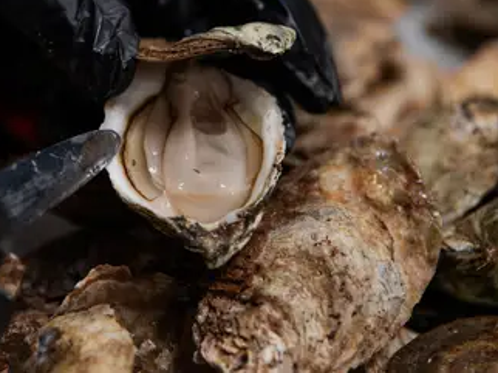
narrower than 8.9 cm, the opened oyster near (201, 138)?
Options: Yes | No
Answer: Yes
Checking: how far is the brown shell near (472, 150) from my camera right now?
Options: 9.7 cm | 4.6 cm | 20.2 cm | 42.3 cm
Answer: 42.3 cm
